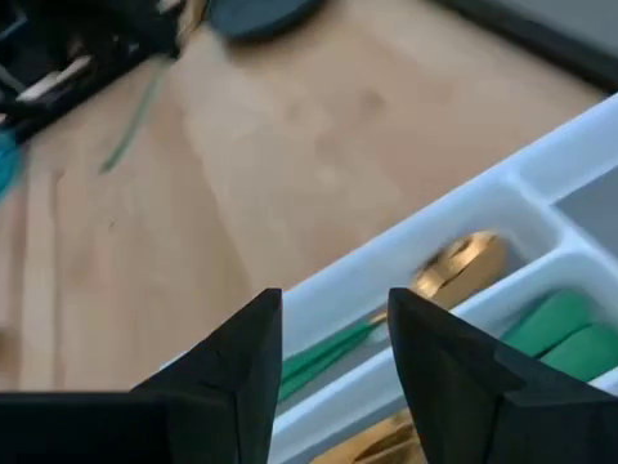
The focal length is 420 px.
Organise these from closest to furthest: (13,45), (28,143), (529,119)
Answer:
(529,119), (28,143), (13,45)

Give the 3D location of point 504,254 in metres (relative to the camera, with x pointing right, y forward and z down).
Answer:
(0.119, 0.259, 0.014)

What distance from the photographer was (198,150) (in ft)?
1.519

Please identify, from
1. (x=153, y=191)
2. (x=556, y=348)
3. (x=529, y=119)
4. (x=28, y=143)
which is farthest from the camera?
(x=28, y=143)

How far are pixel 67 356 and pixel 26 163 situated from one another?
1.258 feet

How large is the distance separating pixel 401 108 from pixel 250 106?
177mm

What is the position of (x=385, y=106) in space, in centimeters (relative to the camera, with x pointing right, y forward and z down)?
(7.1, 39.1, -11.7)

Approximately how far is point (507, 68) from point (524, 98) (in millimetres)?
40

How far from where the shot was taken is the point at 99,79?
638mm

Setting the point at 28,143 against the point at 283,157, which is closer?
the point at 283,157

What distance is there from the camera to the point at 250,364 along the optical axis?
0.067m

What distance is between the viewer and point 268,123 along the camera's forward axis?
1.454 feet

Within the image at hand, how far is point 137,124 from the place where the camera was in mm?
546

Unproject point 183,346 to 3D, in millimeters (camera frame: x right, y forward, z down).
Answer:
(-99, 325, 90)

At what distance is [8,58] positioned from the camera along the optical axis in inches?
93.37

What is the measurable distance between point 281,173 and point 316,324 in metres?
0.170

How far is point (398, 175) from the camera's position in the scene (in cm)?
34.1

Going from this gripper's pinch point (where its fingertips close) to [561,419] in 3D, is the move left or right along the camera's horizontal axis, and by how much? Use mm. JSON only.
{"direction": "right", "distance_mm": 22}

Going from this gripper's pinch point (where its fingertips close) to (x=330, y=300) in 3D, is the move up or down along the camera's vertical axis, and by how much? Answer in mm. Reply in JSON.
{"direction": "down", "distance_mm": 24}

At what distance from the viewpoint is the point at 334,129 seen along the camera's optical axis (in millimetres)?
400

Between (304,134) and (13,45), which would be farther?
(13,45)

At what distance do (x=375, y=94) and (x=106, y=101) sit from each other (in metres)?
0.432

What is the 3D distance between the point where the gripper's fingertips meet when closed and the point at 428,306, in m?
0.024

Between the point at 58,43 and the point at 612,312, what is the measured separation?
0.386 m

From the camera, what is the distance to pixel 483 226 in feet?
0.882

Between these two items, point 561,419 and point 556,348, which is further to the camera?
point 556,348

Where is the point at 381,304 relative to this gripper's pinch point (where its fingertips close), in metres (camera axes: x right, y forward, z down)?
(0.041, 0.169, 0.029)
